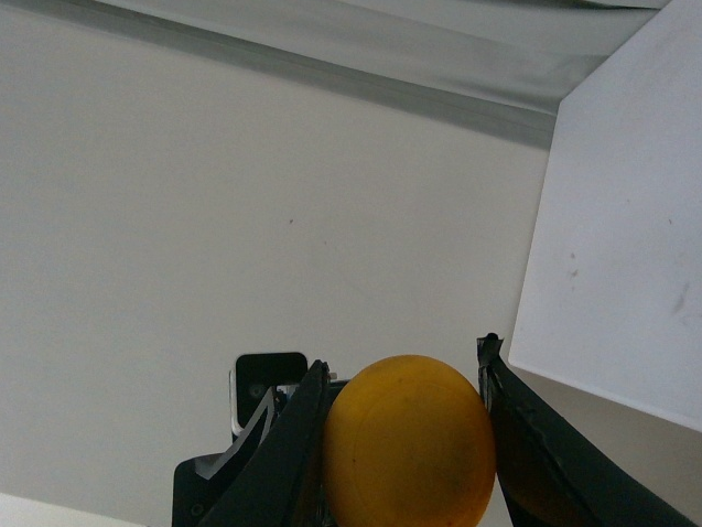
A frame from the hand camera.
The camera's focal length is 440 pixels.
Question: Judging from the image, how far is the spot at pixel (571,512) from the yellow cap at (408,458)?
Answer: Around 2.7 centimeters, point to point.

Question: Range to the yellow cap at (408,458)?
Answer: Close to 8.0 centimeters.

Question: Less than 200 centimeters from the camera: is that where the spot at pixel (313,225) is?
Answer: yes

